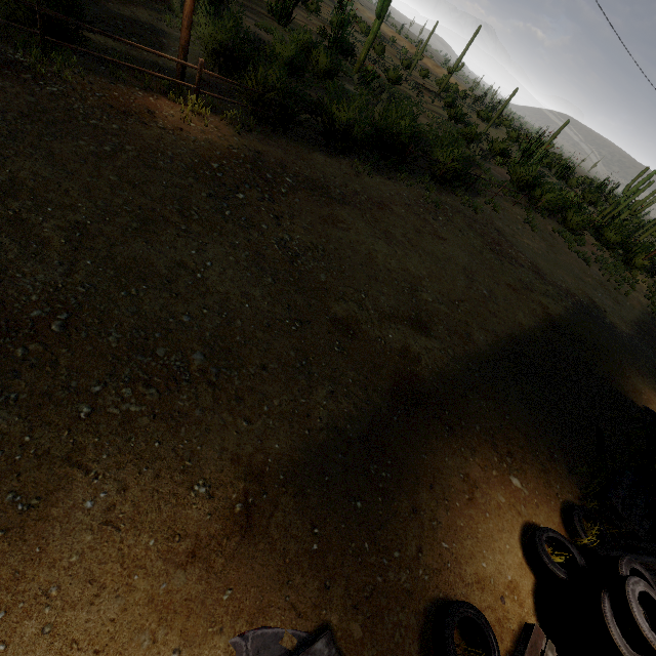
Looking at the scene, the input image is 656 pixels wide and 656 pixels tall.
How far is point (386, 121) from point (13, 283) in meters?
13.6

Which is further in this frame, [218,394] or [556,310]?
[556,310]

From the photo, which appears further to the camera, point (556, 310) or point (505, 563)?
point (556, 310)

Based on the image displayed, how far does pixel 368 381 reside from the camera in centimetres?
494

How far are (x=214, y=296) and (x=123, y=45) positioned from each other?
9420 millimetres

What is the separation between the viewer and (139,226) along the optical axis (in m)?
4.79

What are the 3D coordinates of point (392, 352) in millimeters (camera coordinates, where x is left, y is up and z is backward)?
(-1093, -411, -5598)

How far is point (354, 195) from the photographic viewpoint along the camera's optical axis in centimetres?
915

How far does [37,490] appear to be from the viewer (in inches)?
104

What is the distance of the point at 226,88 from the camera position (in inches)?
408

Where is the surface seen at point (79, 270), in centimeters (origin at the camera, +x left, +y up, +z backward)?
(294, 68, -388)

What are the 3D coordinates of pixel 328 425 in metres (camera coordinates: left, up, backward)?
(-0.01, -1.24, -4.15)

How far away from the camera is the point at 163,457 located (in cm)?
315

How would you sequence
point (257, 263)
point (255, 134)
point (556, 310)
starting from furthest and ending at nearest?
point (556, 310) > point (255, 134) > point (257, 263)

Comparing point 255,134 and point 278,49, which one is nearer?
point 255,134

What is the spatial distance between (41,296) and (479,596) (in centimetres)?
583

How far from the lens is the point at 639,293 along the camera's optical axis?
21938mm

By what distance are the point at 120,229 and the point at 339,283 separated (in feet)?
11.6

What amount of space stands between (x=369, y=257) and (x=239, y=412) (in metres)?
4.74

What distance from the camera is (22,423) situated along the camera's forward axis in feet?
9.27

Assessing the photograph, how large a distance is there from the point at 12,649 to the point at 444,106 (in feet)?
179

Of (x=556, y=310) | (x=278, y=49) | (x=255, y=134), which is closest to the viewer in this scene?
(x=255, y=134)

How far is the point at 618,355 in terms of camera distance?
1070 centimetres
